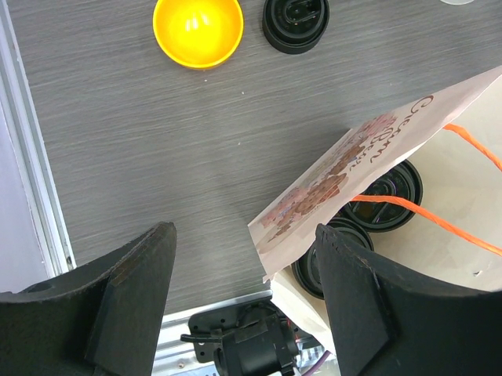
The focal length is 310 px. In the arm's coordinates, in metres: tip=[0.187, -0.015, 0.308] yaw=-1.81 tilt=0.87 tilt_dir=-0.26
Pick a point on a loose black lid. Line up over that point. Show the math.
Loose black lid: pixel (296, 22)
Going straight down, the gripper lands at: (240, 201)
Gap right in the picture ≈ 0.072 m
Gap up in the picture ≈ 0.236 m
Picture right, in the arm's axes = (cos(yaw), sin(yaw)) = (cos(-1.81), sin(-1.81)) = (-0.237, -0.972)
Picture up, in the arm's axes = (-sin(yaw), cos(yaw)) = (0.972, -0.237)
Move = gap right * picture right + gap up * picture up = 0.072 * (-0.237, -0.972) + 0.236 * (0.972, -0.237) = (0.212, -0.126) m
Target = tip + move = (0.187, -0.015) + (0.212, -0.126) = (0.399, -0.141) m
Distance to move = sqrt(0.212^2 + (-0.126)^2) = 0.247 m
Lined up to begin with (within 0.02 m)? 0.247 >= 0.02, so no
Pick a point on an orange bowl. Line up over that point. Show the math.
Orange bowl: pixel (198, 30)
Going straight down, the gripper lands at: (240, 201)
Gap right in the picture ≈ -0.058 m
Gap up in the picture ≈ 0.234 m
Picture right, in the arm's axes = (cos(yaw), sin(yaw)) = (cos(-1.81), sin(-1.81)) = (-0.237, -0.972)
Picture up, in the arm's axes = (-sin(yaw), cos(yaw)) = (0.972, -0.237)
Move = gap right * picture right + gap up * picture up = -0.058 * (-0.237, -0.972) + 0.234 * (0.972, -0.237) = (0.241, 0.001) m
Target = tip + move = (0.187, -0.015) + (0.241, 0.001) = (0.428, -0.014) m
Distance to move = sqrt(0.241^2 + 0.001^2) = 0.241 m
Lined up to begin with (within 0.02 m)? 0.241 >= 0.02, so no
